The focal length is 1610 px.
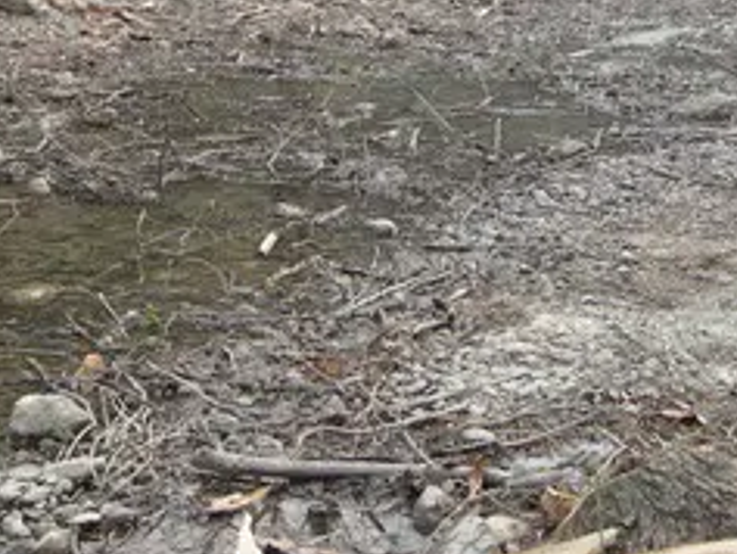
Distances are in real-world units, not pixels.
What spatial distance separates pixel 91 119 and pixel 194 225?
7.23ft

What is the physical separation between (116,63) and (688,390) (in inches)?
267

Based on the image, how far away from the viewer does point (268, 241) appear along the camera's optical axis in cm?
748

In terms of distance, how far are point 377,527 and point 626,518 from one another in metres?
1.22

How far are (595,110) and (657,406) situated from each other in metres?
5.49

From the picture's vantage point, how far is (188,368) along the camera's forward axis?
5876 mm

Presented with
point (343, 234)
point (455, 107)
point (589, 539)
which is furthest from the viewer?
point (455, 107)

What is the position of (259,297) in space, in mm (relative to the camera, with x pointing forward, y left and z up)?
(6718, 445, -82)

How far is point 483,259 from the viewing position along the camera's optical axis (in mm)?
7144

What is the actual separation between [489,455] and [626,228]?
2.78 m

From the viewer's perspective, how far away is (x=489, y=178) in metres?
8.74

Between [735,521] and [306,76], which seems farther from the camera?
[306,76]

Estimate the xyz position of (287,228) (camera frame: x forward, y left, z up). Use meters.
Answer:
(7.75, 0.38, 0.23)

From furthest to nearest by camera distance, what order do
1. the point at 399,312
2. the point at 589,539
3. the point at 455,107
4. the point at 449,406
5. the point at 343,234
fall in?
the point at 455,107, the point at 343,234, the point at 399,312, the point at 449,406, the point at 589,539

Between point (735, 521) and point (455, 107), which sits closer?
point (735, 521)

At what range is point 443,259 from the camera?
7.18m

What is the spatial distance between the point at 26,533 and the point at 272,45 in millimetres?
8177

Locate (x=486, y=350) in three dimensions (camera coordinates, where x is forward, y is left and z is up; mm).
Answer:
(5938, -437, -269)

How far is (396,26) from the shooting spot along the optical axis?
13.4m

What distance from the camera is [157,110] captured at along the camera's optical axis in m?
10.3

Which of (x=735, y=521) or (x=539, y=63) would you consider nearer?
(x=735, y=521)

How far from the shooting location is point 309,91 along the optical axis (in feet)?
36.2

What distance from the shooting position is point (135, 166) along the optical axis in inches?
349
